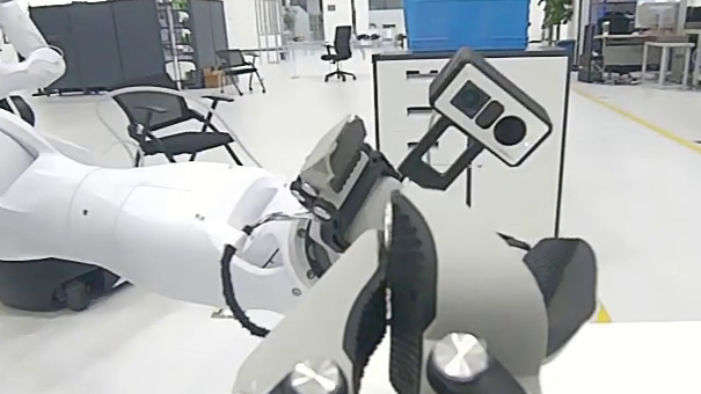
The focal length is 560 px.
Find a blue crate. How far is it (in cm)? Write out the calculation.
Location: (443, 19)
Opposite edges: (406, 20), (529, 16)
Apparent size = √((529 - 406)² + (20 - 16)²) = 123 px
Actual size ≈ 44.8 cm
Distance = focal length · actual size / apparent size = 560 · 44.8 / 123 = 204.0 cm
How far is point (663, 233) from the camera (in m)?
2.623
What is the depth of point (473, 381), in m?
0.083
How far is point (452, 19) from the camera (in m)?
2.066
